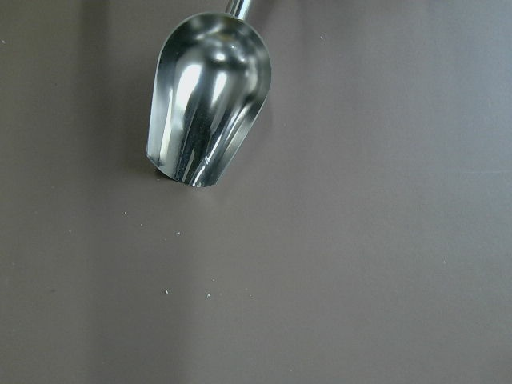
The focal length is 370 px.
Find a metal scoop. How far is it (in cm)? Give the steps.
Pixel: (212, 79)
Endpoints: (154, 83), (264, 99)
Apparent size = sqrt((264 - 154)**2 + (99 - 83)**2) = 111 px
Real size ~ 9.4 cm
Depth = focal length * real size / apparent size = 370 * 9.4 / 111 = 31.3 cm
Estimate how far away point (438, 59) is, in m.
0.35
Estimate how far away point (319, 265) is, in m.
0.35
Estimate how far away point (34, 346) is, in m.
0.34
